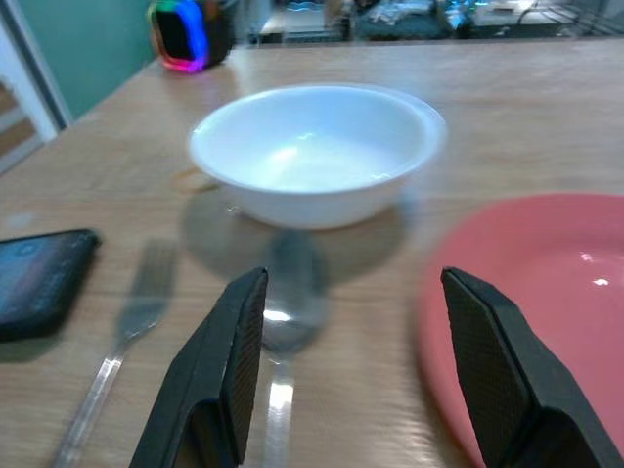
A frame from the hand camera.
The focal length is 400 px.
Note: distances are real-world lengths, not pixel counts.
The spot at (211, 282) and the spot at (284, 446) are 10 cm apart.
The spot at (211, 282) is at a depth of 23 cm.
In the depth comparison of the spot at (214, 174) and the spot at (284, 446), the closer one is the spot at (284, 446).
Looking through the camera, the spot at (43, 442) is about 16 cm away.
